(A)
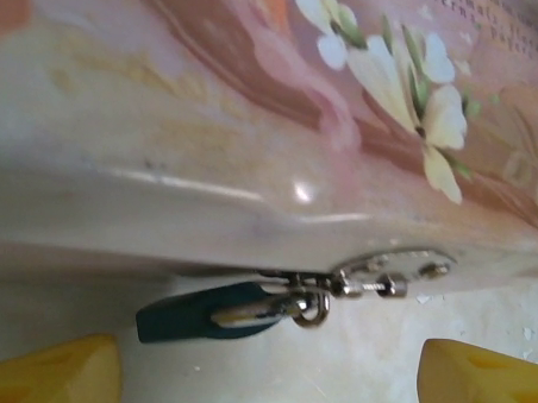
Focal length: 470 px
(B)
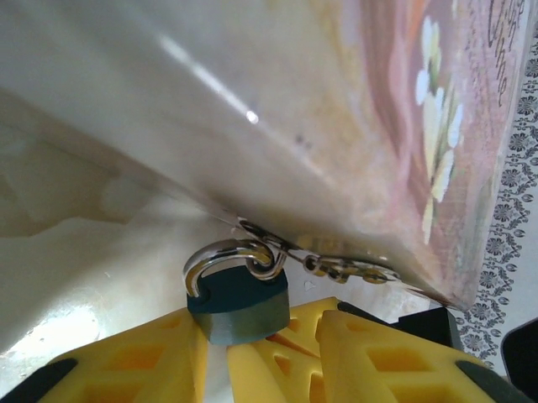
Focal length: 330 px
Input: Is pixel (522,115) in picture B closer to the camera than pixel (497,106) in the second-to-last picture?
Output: No.
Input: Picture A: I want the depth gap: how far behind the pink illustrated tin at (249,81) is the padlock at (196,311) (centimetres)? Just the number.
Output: 4.5
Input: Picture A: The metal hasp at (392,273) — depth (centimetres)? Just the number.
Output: 8.5
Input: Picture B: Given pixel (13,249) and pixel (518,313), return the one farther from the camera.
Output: pixel (518,313)
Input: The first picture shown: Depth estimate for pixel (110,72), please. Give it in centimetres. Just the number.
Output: 4.2
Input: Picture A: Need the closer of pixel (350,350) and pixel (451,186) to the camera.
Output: pixel (451,186)
